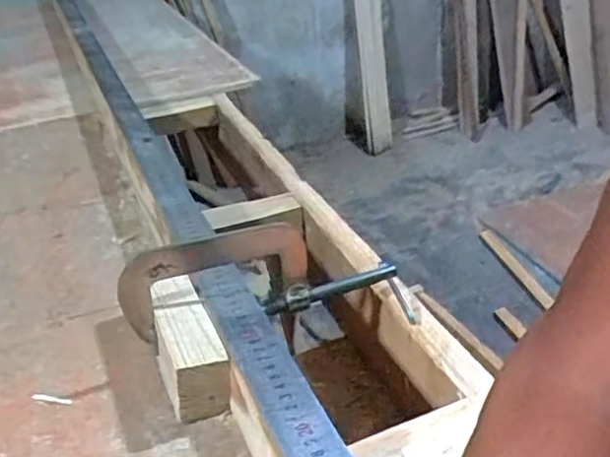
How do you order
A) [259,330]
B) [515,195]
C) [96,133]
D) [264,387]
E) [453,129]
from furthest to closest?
[453,129]
[515,195]
[96,133]
[259,330]
[264,387]

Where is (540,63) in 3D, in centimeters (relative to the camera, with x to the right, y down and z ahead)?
(92.6, -64.9, 252.6)

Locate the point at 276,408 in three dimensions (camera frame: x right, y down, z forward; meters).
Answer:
(-0.018, 0.113, 0.402)

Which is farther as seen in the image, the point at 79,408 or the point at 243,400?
the point at 79,408

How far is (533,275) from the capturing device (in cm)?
189.8

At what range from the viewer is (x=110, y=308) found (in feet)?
1.884

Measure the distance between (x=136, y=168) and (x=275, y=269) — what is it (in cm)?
26.9

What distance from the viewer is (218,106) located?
1104mm

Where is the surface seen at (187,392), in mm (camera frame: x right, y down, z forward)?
(-81, 113, 441)

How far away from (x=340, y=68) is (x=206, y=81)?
1471mm

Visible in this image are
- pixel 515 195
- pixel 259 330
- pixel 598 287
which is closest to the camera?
pixel 598 287

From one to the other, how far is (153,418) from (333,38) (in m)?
1.998

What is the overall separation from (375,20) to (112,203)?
156.8 centimetres

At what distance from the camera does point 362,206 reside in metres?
2.397

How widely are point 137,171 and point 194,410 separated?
336 mm

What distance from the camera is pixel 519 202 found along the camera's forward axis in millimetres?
2162

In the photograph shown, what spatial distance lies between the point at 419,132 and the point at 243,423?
2.352m

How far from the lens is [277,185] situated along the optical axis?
792 mm

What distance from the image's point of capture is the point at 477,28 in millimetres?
2318

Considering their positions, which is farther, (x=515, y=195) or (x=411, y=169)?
(x=411, y=169)

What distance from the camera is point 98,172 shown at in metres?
0.861

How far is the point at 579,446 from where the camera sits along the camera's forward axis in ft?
0.723

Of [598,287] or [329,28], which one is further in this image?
[329,28]
